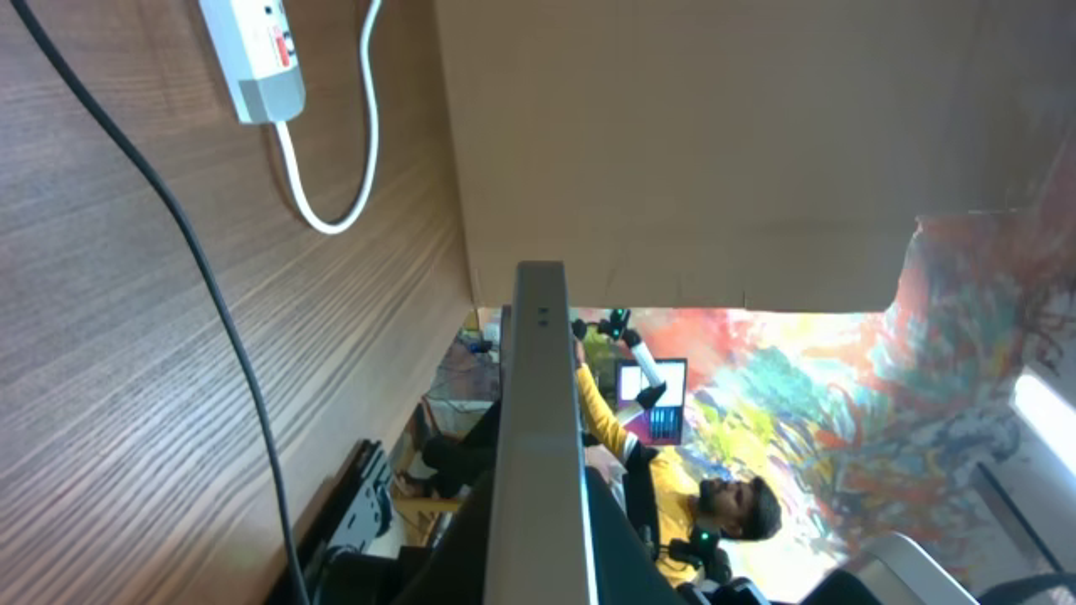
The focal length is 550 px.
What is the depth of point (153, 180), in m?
0.31
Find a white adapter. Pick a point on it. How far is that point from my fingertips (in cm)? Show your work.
Where the fingertips would meet: at (533, 497), depth ≈ 9.5 cm
White adapter: at (274, 89), depth ≈ 38.1 cm
Forward = object depth - fingertip depth = 38.1 - 9.5 = 28.6 cm
Right of the fingertips ≈ -18.5 cm
Down from the fingertips ≈ -18.5 cm
Distance = sqrt(forward^2 + right^2 + down^2) = sqrt(28.6^2 + (-18.5)^2 + (-18.5)^2) = 38.8 cm
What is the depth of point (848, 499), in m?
2.93
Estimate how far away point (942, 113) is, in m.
0.66
